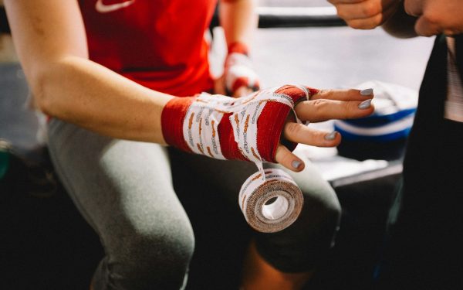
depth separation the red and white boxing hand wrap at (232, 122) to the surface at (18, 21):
3.4 inches
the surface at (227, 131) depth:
21.4 inches
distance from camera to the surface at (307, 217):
27.6 inches
